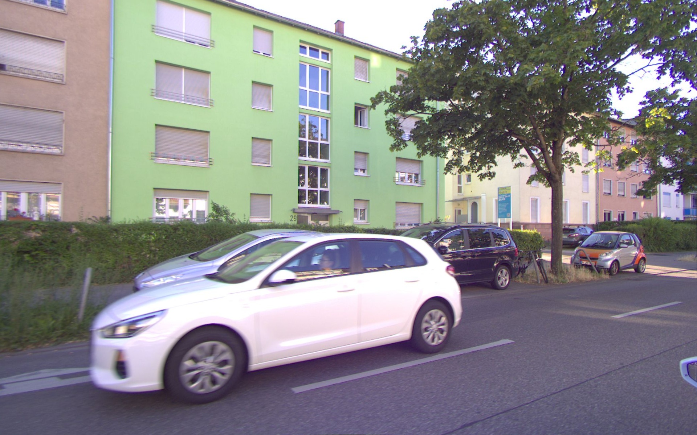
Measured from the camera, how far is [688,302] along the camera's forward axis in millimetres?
7520

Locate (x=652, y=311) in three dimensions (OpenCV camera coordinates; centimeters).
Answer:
(558, 163, 662)

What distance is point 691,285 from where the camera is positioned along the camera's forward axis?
32.4 feet

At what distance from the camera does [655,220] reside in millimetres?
24817

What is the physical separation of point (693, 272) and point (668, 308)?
9.24 meters

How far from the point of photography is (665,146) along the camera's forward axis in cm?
1923

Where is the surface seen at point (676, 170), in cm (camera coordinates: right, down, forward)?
(1813, -266, 1990)

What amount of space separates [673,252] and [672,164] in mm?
6828

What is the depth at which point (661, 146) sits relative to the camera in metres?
19.3

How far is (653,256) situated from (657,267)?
655 centimetres

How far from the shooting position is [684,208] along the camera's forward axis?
45488 mm

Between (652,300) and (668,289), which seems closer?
(652,300)

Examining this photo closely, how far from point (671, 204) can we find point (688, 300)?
50.3m

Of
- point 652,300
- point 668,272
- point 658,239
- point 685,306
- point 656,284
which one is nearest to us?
point 685,306

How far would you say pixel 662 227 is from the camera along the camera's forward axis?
2540cm

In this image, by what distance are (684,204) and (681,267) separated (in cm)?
4427

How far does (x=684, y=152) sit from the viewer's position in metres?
19.1

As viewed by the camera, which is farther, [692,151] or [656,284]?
[692,151]

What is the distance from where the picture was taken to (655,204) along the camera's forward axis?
4254 cm

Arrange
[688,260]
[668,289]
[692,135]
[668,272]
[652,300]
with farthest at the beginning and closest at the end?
[692,135], [688,260], [668,272], [668,289], [652,300]

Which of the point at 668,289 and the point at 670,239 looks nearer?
the point at 668,289

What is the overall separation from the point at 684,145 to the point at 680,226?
11393mm

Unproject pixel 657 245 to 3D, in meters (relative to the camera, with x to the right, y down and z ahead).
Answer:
(21.76, 1.71, 25.35)
